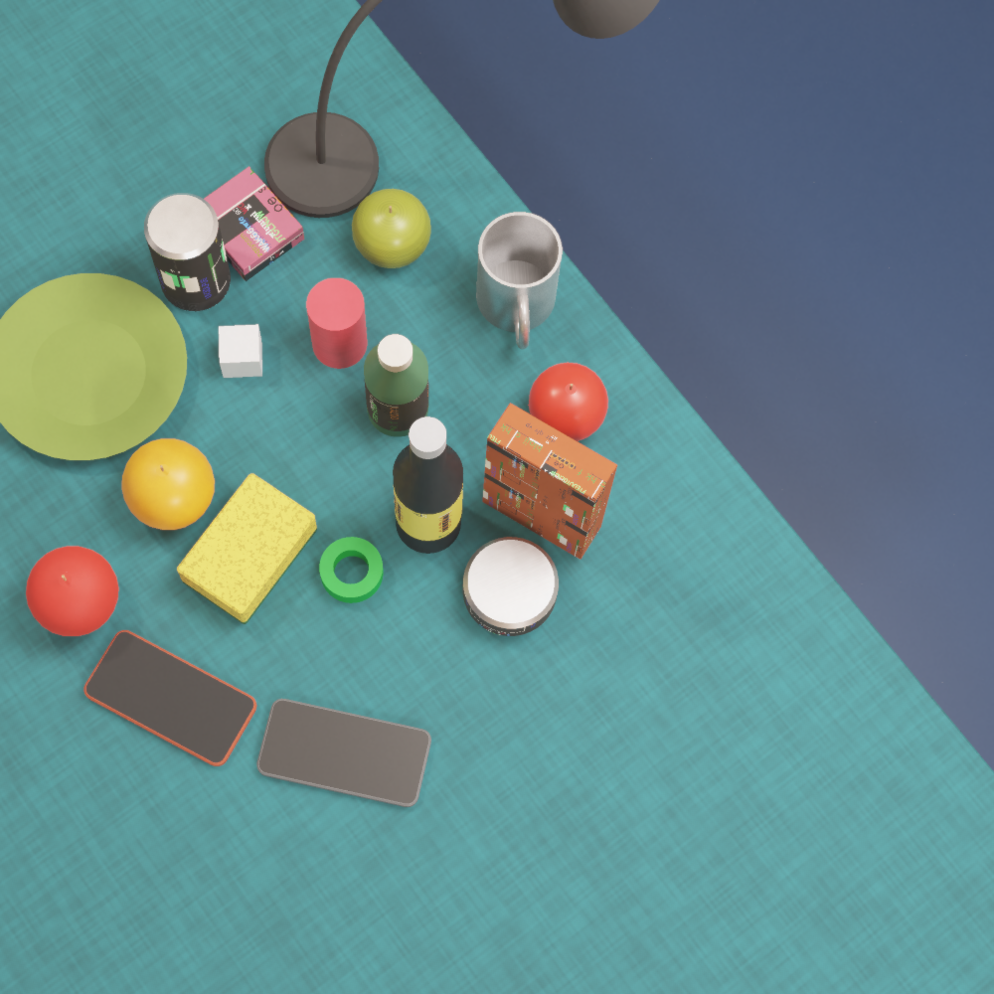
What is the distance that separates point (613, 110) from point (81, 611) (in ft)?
4.018

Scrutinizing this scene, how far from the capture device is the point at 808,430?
8.159 ft

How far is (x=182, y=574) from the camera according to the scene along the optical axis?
1.737 metres

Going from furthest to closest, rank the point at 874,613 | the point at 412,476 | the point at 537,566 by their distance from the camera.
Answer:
the point at 874,613 → the point at 537,566 → the point at 412,476

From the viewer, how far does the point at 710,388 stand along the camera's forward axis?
250.1cm

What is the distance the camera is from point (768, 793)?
172.9cm

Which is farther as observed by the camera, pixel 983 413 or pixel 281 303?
pixel 983 413

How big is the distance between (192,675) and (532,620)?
0.998 feet

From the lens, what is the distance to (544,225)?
5.875ft

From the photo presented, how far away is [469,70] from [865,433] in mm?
719

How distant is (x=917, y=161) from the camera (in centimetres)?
261.3

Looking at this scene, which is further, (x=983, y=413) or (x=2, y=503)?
(x=983, y=413)

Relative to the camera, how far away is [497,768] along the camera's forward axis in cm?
172.8

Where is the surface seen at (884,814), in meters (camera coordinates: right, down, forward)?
(0.340, 0.279, 1.726)

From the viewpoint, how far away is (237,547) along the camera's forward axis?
68.67 inches

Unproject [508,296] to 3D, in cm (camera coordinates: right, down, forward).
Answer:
(1.0, -18.2, 178.7)

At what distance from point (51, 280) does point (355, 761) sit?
537mm

